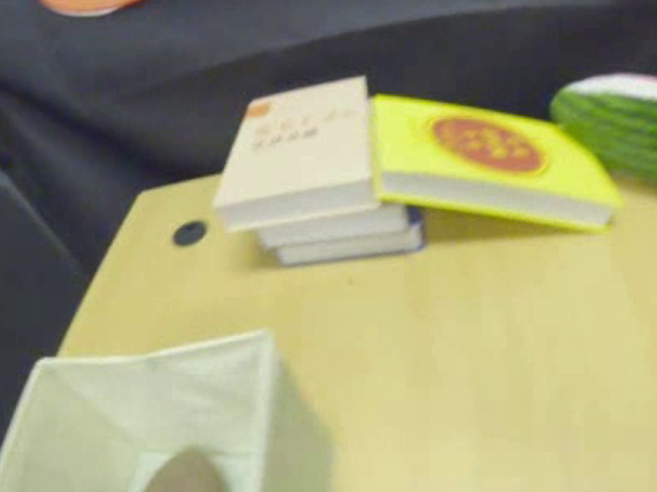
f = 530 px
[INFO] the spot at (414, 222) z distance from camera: 0.55 metres.
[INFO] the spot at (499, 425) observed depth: 0.39 metres.
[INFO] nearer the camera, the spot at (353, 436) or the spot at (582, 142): The spot at (353, 436).
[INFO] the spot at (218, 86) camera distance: 0.75 metres.
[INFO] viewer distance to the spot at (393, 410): 0.42 metres.
